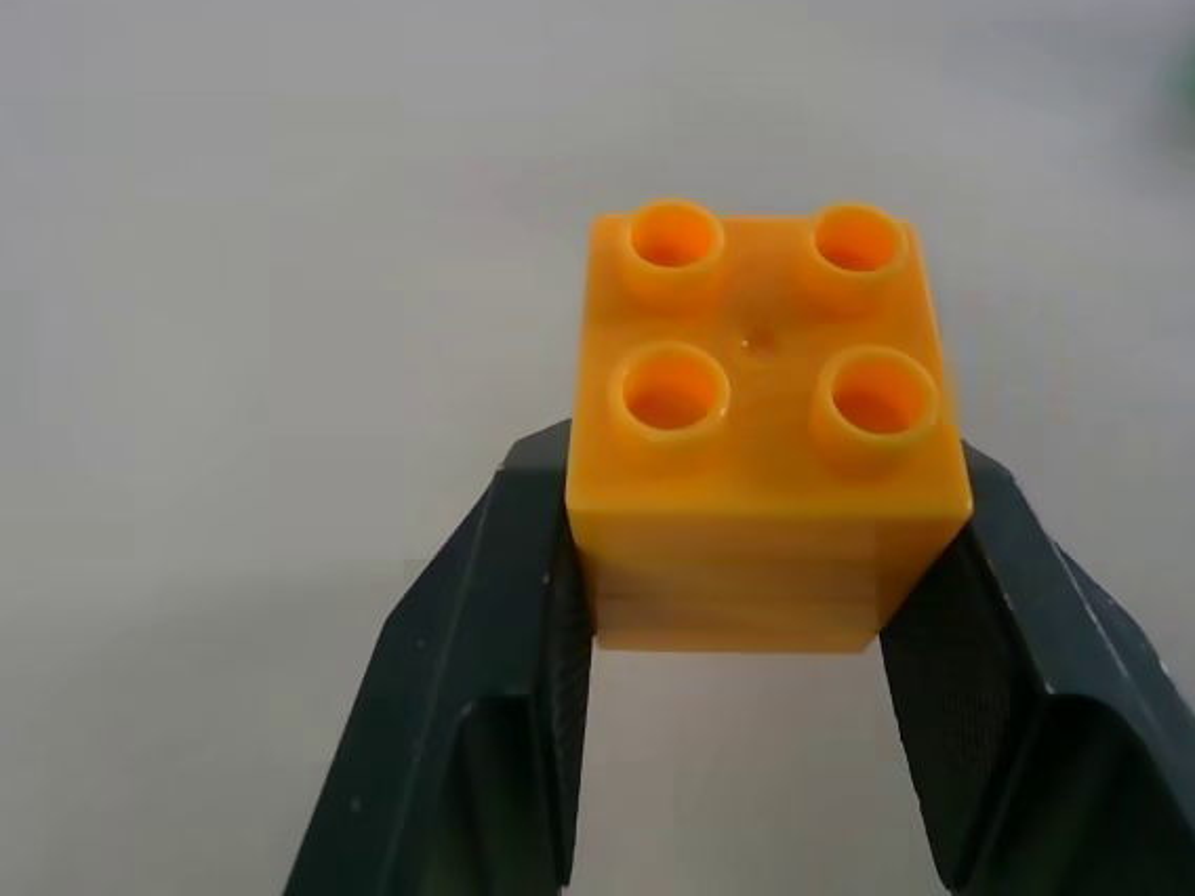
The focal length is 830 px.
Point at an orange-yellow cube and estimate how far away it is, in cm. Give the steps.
Pixel: (768, 476)
Edges: (574, 424), (956, 430)
Size in the image = √((956 - 574)² + (430 - 424)²) = 382 px
True size ≈ 3.3 cm
Distance from the camera = focal length × true size / size in the image = 830 × 3.3 / 382 = 7.2 cm
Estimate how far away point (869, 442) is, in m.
0.07
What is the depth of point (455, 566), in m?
0.07
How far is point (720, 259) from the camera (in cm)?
7.8
